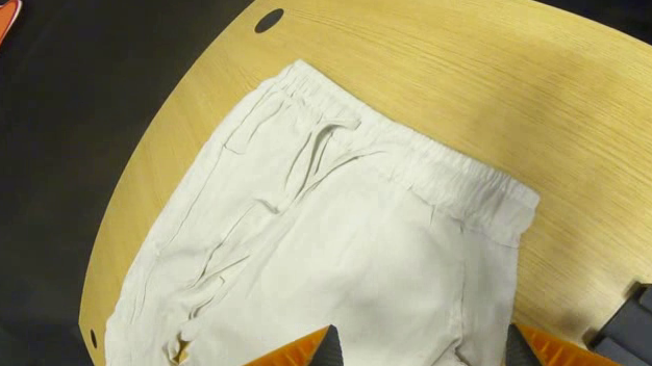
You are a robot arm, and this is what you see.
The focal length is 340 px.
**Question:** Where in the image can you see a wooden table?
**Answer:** (578, 121)

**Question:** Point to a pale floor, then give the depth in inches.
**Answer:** not in view

